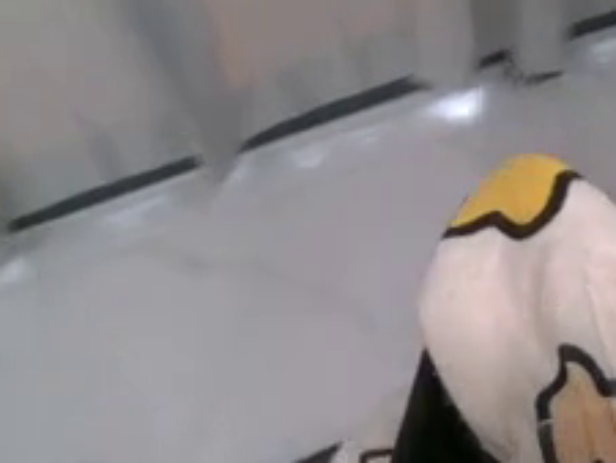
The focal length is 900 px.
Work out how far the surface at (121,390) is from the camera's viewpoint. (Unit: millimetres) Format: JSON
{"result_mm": 1249}

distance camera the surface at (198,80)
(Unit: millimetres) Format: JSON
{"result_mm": 1385}

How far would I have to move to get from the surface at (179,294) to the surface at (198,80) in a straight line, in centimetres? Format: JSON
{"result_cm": 32.0}

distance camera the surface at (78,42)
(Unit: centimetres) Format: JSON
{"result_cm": 134.3}

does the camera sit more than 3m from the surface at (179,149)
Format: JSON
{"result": false}

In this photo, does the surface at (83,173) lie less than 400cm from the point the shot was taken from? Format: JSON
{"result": true}

